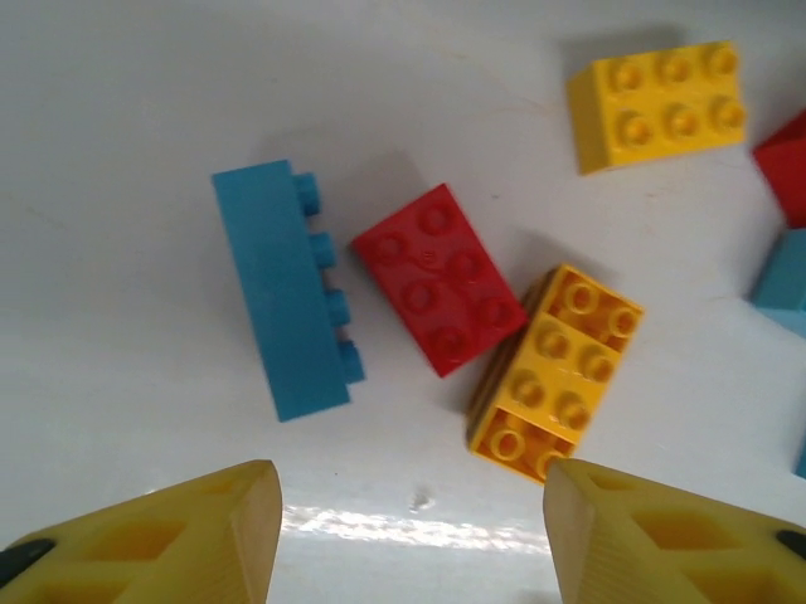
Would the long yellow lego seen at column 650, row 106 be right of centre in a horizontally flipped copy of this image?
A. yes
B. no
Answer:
B.
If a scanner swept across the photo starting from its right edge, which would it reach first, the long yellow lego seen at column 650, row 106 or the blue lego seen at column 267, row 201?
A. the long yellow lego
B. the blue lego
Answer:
A.
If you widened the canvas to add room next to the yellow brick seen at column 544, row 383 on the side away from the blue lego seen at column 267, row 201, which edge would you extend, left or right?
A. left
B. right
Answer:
B.
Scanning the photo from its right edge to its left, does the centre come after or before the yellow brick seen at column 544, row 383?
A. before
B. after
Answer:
B.
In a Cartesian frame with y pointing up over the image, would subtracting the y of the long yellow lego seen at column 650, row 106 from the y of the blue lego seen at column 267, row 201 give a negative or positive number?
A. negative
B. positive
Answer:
A.
